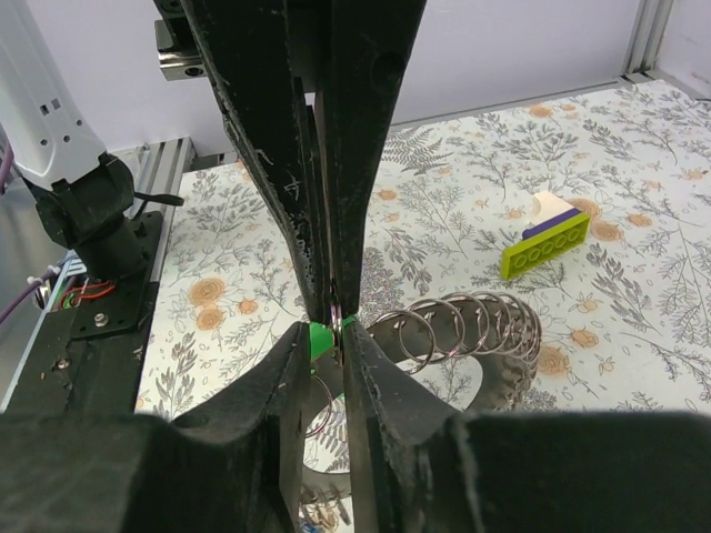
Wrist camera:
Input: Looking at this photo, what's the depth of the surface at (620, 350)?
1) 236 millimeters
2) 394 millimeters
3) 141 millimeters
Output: 2
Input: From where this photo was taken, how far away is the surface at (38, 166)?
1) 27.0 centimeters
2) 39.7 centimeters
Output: 2
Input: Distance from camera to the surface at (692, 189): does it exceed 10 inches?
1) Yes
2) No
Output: 1
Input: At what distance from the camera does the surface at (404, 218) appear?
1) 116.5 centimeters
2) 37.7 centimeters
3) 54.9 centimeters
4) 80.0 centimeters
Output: 3
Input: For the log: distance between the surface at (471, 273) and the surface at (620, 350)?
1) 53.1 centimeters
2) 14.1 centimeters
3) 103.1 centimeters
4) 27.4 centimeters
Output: 2
